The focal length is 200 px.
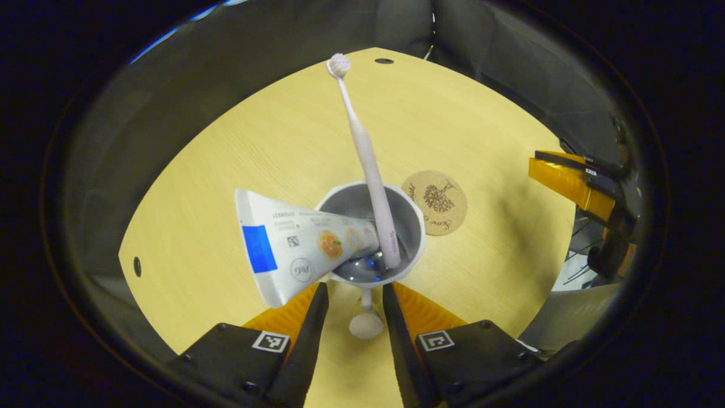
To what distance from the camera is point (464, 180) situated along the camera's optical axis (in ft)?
0.94

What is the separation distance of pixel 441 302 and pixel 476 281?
6.4 cm

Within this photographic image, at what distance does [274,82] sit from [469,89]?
0.58m

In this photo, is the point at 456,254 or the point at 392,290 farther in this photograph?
the point at 456,254

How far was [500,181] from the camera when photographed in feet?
0.95

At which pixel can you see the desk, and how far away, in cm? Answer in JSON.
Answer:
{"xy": [222, 166], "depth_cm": 30.5}

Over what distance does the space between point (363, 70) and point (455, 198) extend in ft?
1.58

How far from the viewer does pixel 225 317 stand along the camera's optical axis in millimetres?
195

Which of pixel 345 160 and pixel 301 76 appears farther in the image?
pixel 301 76

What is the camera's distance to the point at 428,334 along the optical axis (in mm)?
68

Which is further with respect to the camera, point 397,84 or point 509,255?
point 397,84

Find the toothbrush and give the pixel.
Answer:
(364, 148)

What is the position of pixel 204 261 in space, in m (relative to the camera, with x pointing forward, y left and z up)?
(0.232, 0.270, -0.113)

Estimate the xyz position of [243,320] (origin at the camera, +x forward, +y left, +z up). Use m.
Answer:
(0.197, 0.179, -0.203)

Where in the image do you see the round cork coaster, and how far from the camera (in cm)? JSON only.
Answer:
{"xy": [434, 203], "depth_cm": 26.9}

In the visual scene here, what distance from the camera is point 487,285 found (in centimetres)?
22.0

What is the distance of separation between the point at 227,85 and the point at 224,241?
44.0cm

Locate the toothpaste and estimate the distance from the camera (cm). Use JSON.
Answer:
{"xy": [294, 245], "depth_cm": 7.2}

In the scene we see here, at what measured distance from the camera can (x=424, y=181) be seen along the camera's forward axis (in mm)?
284

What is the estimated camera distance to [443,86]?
1.331 ft

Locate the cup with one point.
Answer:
(411, 231)

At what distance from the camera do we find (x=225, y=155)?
1.038 ft
